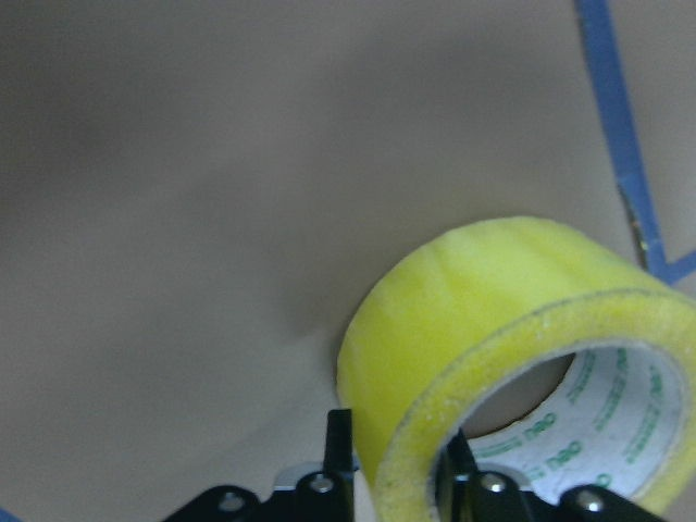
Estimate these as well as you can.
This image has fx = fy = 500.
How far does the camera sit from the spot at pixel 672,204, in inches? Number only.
6.9
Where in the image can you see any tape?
457,317
